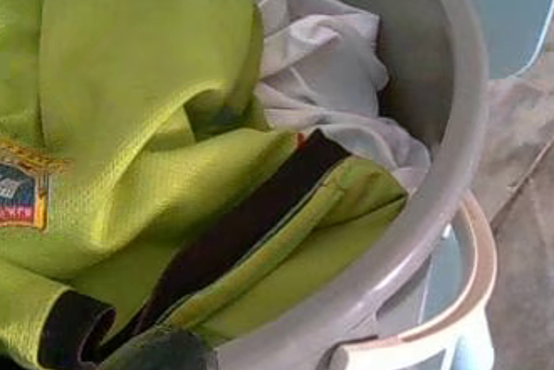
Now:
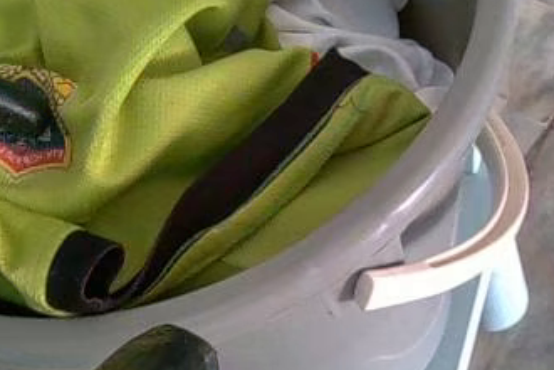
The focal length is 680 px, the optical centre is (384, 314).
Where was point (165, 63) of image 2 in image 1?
[162, 139]
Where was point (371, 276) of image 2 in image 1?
[347, 350]
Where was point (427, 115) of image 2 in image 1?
[404, 196]
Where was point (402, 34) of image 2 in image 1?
[381, 113]
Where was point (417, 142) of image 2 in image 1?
[395, 223]
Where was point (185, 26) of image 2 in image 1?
[184, 106]
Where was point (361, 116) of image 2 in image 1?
[342, 195]
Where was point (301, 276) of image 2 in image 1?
[282, 348]
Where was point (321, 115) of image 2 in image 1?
[305, 191]
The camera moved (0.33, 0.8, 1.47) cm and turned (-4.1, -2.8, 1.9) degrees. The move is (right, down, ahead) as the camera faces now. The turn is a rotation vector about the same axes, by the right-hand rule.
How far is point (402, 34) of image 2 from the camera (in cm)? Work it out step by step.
Match in image 1: (381, 113)
Lens distortion: small
Without the rotation = (381, 113) rotated by (4.1, 2.8, -1.9) degrees = (407, 58)
Parallax in y = 58 - 34 = 24 px
Pixels from centre = 58 - 314 = -256 px
Depth = (focal length * move down - pixels from centre * move ahead) / parallax = (680 * 0.8 - (-256) * 1.47) / 24 = (544 - (-376.32)) / 24 = 920.32 / 24 = 38.3 cm
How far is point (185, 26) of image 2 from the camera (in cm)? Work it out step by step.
Match in image 1: (184, 106)
Lens distortion: small
Without the rotation = (184, 106) rotated by (4.1, 2.8, -1.9) degrees = (208, 61)
Parallax in y = 61 - 26 = 35 px
Pixels from centre = 61 - 314 = -253 px
Depth = (focal length * move down - pixels from centre * move ahead) / parallax = (680 * 0.8 - (-253) * 1.47) / 35 = (544 - (-371.91)) / 35 = 915.91 / 35 = 26.2 cm
